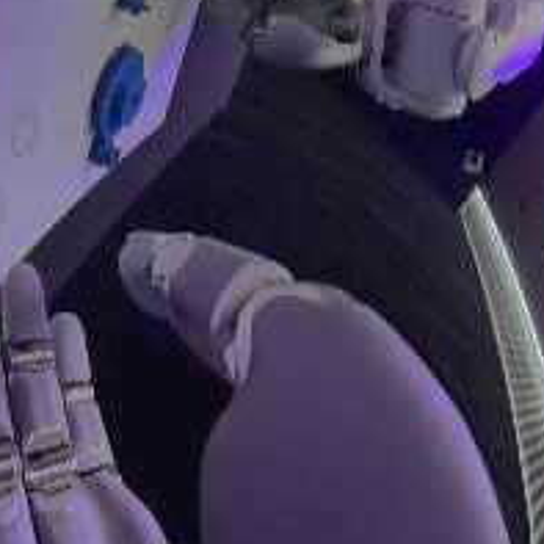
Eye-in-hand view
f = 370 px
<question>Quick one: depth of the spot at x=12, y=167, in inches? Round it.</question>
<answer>7 in.</answer>
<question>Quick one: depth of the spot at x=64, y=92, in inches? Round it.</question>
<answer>8 in.</answer>
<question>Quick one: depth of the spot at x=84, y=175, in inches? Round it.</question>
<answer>11 in.</answer>
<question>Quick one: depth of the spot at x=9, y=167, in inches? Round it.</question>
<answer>7 in.</answer>
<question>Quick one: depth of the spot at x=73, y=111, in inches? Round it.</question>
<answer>9 in.</answer>
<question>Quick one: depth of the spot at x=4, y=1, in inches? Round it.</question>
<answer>5 in.</answer>
